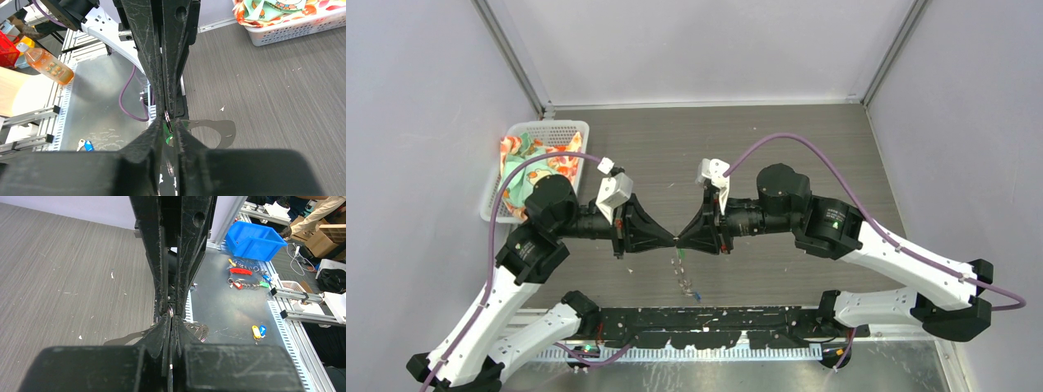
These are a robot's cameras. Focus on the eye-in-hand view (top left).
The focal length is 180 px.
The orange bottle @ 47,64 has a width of 7.7 cm.
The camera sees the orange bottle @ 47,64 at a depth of 63.6 cm.
